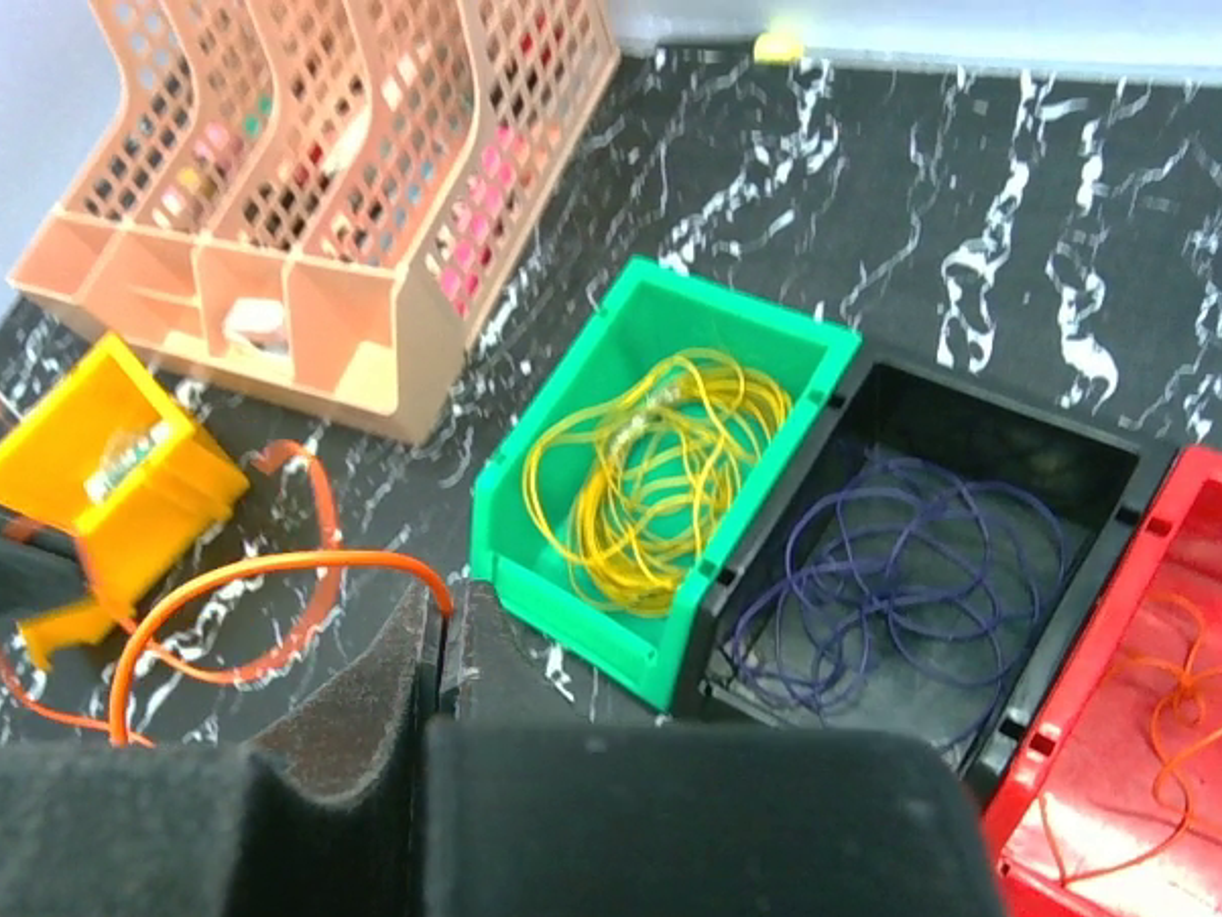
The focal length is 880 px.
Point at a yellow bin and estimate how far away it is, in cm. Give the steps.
Position in the image: (102, 438)
Opposite edges: (10, 435), (158, 580)
Apparent span = √((158 − 10)² + (580 − 435)²) = 207 px
Physical span ≈ 13.5 cm
Distance = focal length × physical span ÷ apparent span = 880 × 13.5 ÷ 207 = 57.4 cm
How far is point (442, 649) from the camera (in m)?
0.108
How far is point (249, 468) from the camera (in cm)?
58.5
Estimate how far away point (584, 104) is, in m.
0.596
